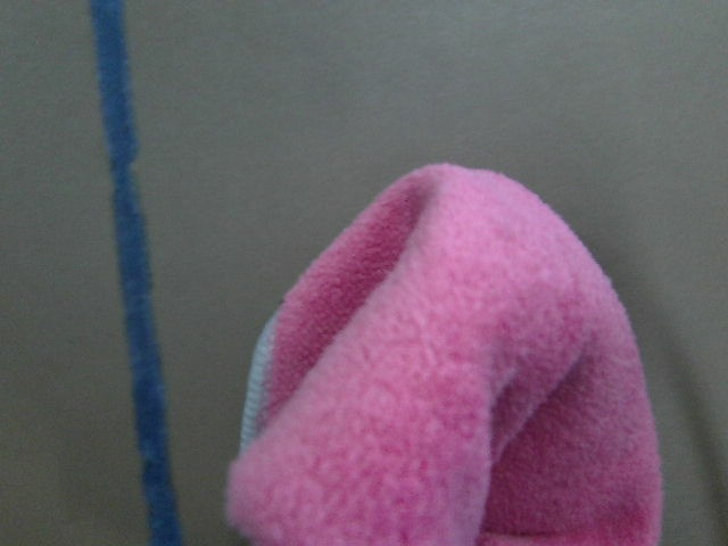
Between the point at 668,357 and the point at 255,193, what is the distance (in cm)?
12.7

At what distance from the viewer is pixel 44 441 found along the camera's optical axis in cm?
15.5

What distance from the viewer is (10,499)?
0.511 ft

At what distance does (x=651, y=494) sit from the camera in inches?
4.89

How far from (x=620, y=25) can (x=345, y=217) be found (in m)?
0.10

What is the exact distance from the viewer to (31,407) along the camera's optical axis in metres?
0.15

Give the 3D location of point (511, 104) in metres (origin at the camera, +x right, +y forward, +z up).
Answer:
(0.042, 0.150, 0.048)

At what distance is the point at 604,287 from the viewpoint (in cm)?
11.5

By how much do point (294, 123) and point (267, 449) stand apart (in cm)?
9.7

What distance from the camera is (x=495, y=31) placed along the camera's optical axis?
150 millimetres

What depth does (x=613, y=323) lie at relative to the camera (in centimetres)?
11.3

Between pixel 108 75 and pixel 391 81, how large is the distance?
0.08 metres

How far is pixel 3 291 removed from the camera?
15.5 centimetres

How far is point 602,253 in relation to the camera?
150 millimetres

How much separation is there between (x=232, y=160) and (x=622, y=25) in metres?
0.12

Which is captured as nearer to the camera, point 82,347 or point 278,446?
point 278,446

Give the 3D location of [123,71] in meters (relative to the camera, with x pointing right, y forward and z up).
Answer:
(-0.071, 0.153, 0.059)

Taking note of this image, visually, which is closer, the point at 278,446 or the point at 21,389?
the point at 278,446

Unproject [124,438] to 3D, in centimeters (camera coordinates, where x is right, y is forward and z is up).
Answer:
(-7.1, 15.5, -4.9)
